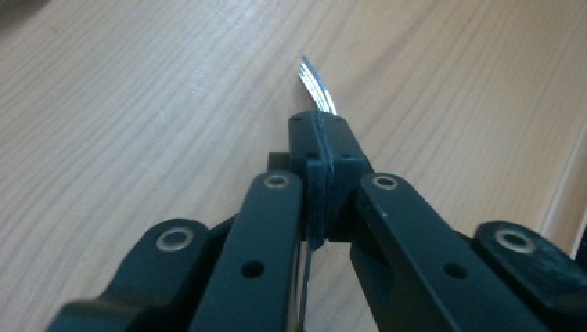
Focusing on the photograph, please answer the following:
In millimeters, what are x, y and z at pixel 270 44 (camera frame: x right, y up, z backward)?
(-10, 53, -130)

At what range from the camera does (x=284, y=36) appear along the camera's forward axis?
132 mm

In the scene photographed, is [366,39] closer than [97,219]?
No

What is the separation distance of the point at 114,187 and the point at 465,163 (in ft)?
0.512

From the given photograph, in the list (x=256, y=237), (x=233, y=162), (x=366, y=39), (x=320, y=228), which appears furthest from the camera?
(x=366, y=39)

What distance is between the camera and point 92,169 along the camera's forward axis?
0.107 meters

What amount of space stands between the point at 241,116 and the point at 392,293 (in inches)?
3.40

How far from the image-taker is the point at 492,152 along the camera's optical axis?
6.04 inches

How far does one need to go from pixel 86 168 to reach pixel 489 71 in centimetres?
19.4

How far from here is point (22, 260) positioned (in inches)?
3.89

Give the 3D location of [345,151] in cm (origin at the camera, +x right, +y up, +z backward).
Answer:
(1.5, 0.4, -8.7)

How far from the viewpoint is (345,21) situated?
0.141m

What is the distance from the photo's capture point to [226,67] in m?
0.124

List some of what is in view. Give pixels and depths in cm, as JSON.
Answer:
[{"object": "fork", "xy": [316, 86], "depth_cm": 13.0}]

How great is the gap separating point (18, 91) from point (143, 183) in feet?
0.172

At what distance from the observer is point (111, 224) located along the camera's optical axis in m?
0.106

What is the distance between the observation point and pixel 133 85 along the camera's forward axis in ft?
0.374

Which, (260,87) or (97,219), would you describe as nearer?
(97,219)
